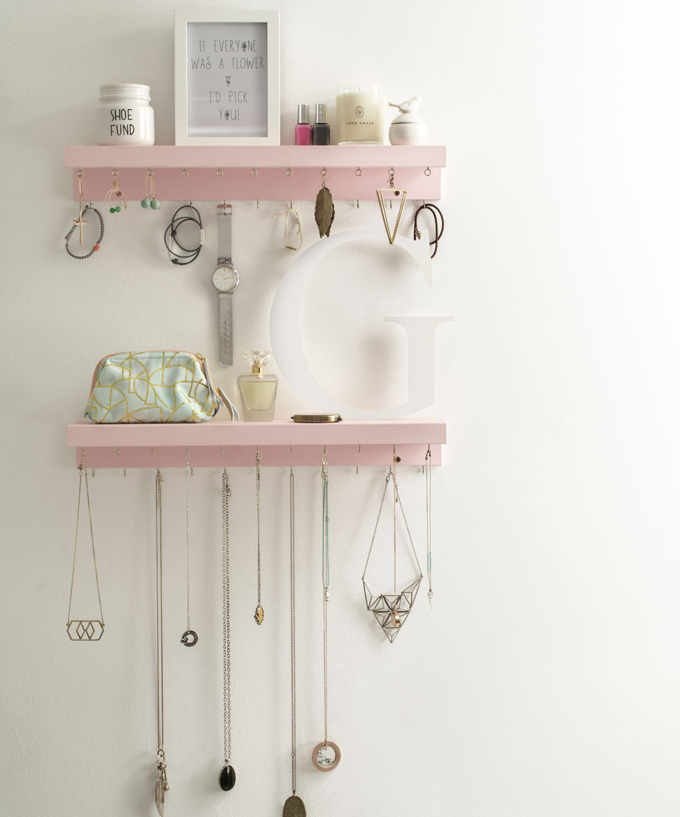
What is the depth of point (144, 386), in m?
1.24
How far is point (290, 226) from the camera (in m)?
1.35
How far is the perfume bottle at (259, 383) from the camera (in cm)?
128.3
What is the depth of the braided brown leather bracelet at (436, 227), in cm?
135.3
